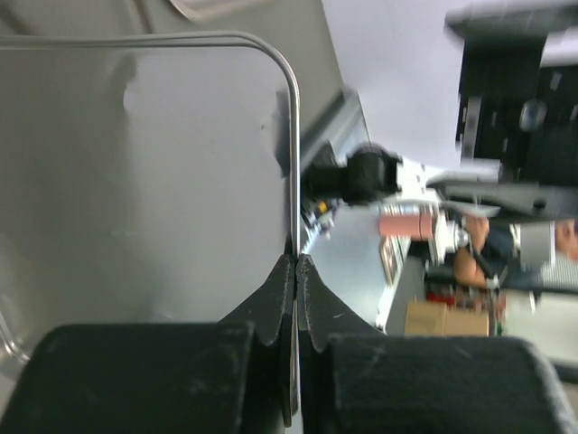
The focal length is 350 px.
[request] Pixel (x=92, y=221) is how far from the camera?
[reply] Looks like 14.9 centimeters.
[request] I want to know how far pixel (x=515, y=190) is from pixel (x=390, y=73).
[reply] About 60.4 centimeters apart.
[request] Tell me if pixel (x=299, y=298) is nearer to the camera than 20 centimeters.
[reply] Yep.
